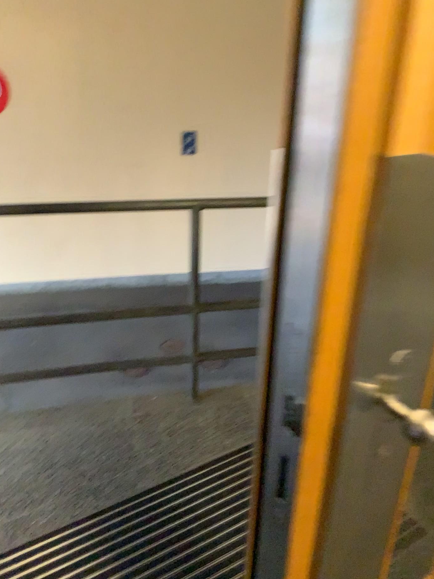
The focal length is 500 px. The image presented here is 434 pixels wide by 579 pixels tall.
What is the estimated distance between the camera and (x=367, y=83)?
1.45 feet

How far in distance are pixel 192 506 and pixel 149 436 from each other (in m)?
0.41

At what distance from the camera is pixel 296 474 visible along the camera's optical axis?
629mm

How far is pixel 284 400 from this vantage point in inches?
23.3

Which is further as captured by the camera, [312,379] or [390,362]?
[390,362]

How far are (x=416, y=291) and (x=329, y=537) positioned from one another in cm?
38

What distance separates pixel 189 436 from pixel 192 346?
38 centimetres

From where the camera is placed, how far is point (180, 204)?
1.97 metres

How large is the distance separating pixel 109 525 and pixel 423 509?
3.59 ft

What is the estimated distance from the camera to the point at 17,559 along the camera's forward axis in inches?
61.0

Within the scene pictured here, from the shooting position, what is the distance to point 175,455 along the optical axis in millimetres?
1966

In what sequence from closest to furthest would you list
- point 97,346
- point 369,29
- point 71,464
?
1. point 369,29
2. point 71,464
3. point 97,346

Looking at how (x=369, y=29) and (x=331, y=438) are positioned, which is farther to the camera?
(x=331, y=438)

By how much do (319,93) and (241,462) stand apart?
1677 millimetres

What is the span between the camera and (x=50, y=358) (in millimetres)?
4215

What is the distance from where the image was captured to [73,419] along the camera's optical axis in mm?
2129

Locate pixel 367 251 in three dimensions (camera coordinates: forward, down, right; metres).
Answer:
(0.53, -0.04, 0.16)

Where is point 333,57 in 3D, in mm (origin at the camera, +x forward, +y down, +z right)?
(432, -201, 101)

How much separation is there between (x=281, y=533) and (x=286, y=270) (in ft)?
1.25

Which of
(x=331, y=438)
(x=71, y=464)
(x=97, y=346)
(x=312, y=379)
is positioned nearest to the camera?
(x=312, y=379)

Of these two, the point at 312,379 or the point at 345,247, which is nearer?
the point at 345,247

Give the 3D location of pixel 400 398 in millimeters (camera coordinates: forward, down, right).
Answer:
(678, 147, 248)

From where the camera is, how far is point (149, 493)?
179 centimetres
